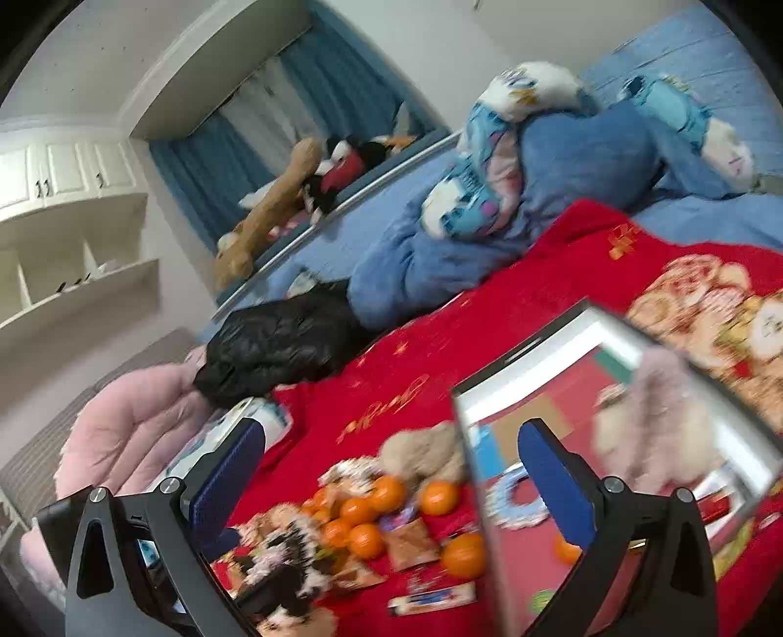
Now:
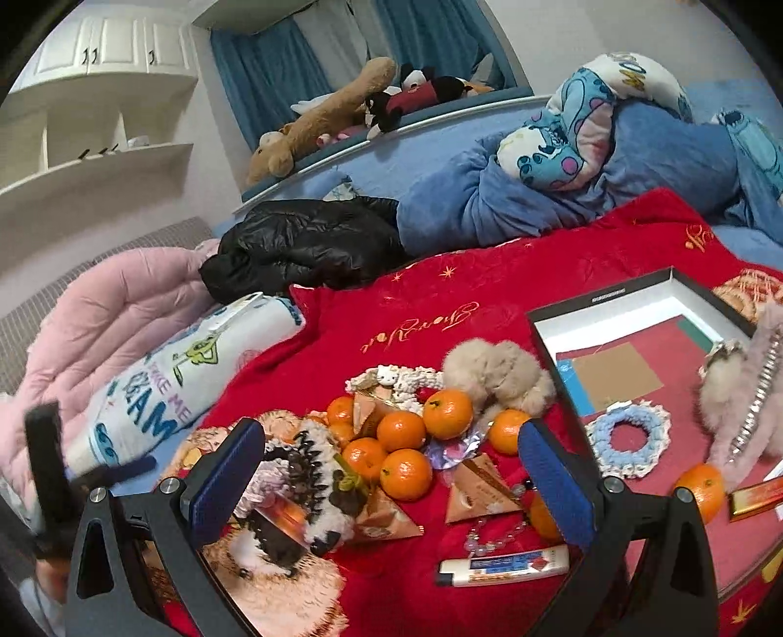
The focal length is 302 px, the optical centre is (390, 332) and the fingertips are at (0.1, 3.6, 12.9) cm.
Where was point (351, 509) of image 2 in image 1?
[328, 570]
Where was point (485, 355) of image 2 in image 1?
[406, 444]
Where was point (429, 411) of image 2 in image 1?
[371, 495]
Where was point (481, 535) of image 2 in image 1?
[422, 577]
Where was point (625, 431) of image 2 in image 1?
[524, 486]
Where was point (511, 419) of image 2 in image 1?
[435, 489]
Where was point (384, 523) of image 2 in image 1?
[351, 577]
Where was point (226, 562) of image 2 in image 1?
[261, 622]
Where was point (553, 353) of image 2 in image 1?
[473, 422]
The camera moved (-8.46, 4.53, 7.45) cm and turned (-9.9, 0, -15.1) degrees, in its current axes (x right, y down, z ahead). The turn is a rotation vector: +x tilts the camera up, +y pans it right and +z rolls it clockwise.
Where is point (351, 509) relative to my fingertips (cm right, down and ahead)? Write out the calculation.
In image 1: (328, 570)
Lens distortion: too large to triangulate
Depth ≈ 16.3 cm
Right of the camera ≈ -2.4 cm
Down from the camera ≈ 10.9 cm
From the fingertips = (right, down, depth) − fingertips = (-2.4, 10.9, 16.3) − (0.1, 3.6, 12.9) = (-2.5, 7.3, 3.4) cm
Would closing now pinch that exact spot? no
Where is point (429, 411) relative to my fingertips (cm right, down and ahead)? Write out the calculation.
In image 1: (371, 495)
Lens distortion: too large to triangulate
Depth ≈ 21.9 cm
Right of the camera ≈ 3.0 cm
Down from the camera ≈ 5.9 cm
From the fingertips = (right, down, depth) − fingertips = (3.0, 5.9, 21.9) − (0.1, 3.6, 12.9) = (2.9, 2.3, 9.0) cm
Would closing now pinch that exact spot? no
